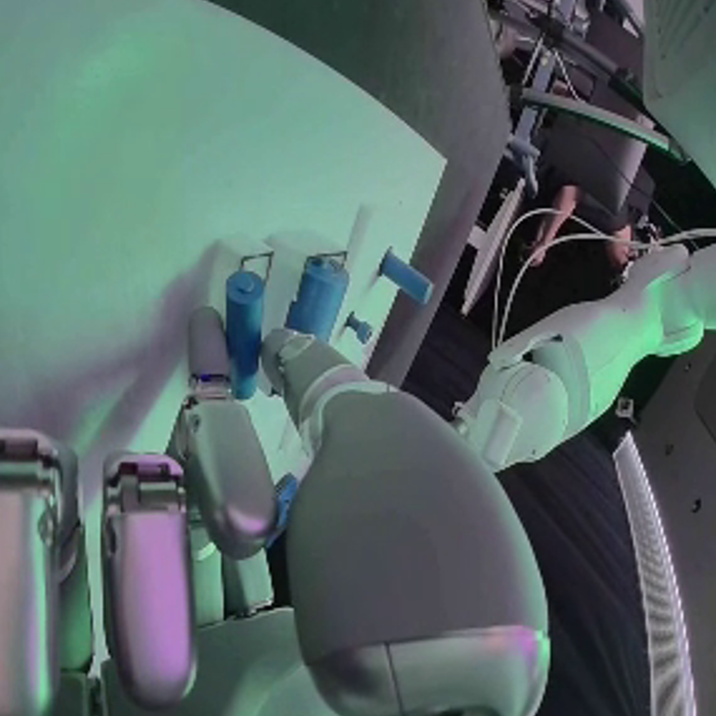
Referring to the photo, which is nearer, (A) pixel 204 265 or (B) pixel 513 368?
(A) pixel 204 265

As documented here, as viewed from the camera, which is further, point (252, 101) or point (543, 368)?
point (543, 368)

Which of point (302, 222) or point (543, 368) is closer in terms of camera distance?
point (302, 222)

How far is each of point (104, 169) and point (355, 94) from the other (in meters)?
0.127

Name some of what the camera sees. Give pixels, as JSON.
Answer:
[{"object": "cylinder", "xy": [249, 317]}]

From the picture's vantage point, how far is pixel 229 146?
10.6cm

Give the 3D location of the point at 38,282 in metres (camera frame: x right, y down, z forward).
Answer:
(-0.082, -0.020, 0.063)

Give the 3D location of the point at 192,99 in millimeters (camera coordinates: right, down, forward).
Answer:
(-46, -66, 85)

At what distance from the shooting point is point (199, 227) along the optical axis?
0.360 ft

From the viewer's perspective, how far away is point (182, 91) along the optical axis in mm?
81

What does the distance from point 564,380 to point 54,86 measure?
0.465 m

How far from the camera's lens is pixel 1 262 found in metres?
0.051

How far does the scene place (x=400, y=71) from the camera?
185mm

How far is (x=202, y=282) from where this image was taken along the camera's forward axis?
0.122 m

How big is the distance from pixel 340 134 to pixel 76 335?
0.139 m

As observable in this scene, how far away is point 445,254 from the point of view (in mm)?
552

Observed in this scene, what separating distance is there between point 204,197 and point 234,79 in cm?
3.5

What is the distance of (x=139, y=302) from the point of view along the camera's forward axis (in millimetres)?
98
